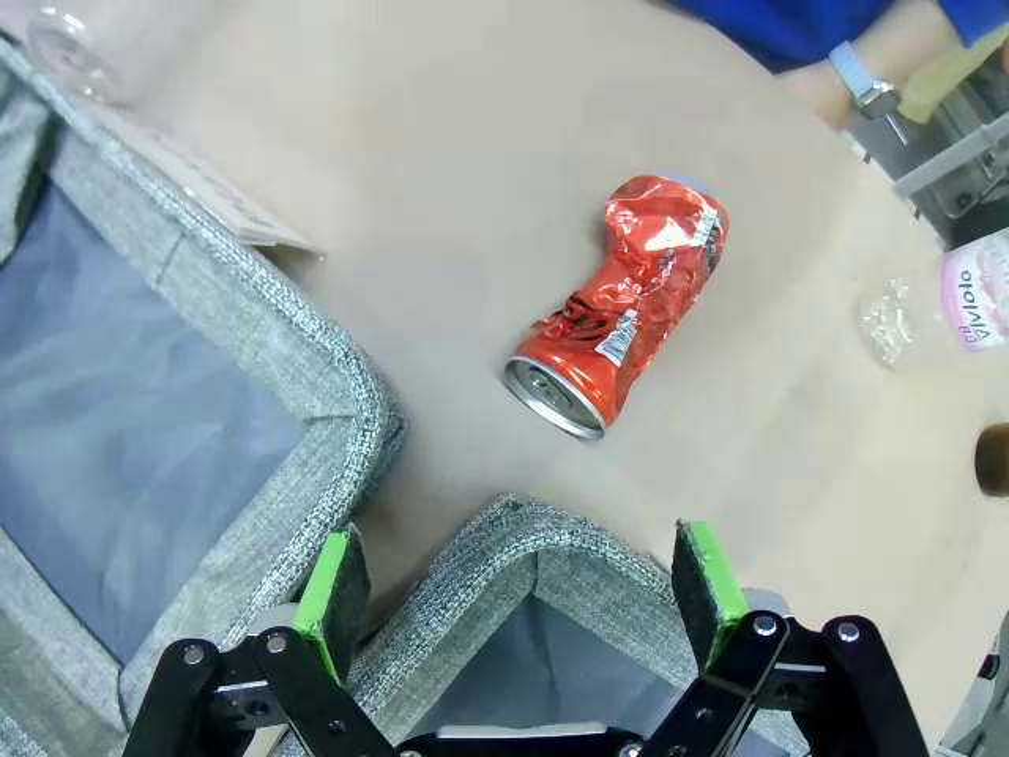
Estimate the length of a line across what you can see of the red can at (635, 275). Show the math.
Physical span ≈ 12.5 cm
Endpoints: (546, 418), (690, 188)
Apparent span = sqrt((690 - 546)^2 + (418 - 188)^2) = 271 px
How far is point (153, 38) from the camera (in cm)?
25.8
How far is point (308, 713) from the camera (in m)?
0.074
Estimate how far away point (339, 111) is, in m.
0.269
